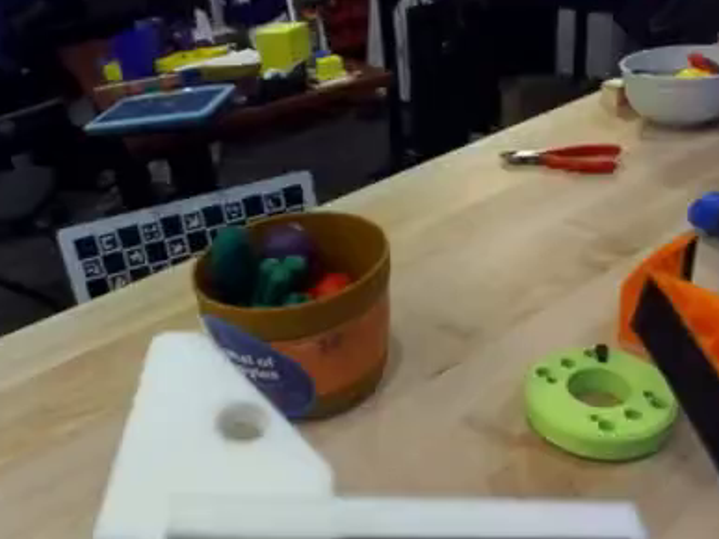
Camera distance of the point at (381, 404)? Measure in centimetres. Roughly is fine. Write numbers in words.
Forty-seven centimetres
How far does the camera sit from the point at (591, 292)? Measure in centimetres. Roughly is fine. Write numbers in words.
Fifty-six centimetres
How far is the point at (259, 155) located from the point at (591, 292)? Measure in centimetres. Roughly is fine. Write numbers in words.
Three hundred thirty-two centimetres
